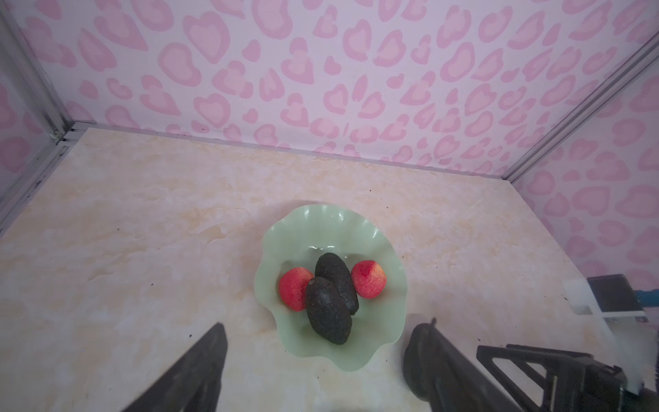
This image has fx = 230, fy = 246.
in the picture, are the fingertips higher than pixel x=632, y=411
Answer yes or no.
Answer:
yes
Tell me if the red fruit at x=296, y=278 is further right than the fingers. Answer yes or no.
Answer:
no
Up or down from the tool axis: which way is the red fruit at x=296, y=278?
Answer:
down
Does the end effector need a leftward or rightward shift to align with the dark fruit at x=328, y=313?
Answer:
right
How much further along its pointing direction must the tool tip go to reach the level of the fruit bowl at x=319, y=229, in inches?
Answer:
11.1in
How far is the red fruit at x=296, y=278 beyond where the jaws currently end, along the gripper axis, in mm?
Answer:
183mm
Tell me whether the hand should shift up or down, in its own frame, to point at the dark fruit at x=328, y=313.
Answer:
down
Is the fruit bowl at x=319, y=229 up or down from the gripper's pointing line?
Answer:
down
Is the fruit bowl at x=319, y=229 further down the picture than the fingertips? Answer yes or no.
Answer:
no
